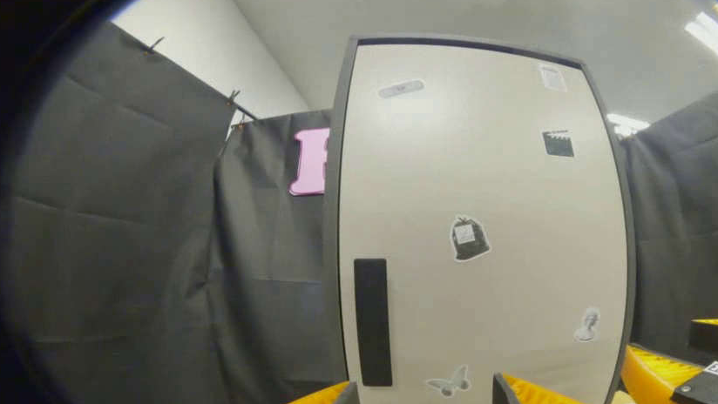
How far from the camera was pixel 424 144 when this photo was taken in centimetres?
32.0

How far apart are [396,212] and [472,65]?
0.28 m

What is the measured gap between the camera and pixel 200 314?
884mm

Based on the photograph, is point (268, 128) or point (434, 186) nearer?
point (434, 186)

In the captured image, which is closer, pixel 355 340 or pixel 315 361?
pixel 355 340

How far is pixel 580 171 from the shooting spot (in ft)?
0.91

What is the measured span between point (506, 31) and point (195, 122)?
230.9 centimetres

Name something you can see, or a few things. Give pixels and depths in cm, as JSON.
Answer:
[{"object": "dark vertical handle", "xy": [373, 321], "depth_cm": 27.5}, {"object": "cabinet door", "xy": [484, 266], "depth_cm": 27.1}]

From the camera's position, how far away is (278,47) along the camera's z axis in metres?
2.17

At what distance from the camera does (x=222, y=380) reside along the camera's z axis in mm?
823

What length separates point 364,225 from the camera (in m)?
0.31

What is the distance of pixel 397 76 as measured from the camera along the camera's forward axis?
1.167 ft

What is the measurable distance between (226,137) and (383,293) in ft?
4.19

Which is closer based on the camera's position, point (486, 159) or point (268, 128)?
point (486, 159)

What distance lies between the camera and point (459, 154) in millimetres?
310

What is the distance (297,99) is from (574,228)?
3.12m

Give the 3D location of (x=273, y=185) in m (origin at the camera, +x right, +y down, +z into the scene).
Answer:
(-0.370, -0.084, 1.157)

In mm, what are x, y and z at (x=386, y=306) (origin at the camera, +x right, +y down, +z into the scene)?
(26, 125, 277)
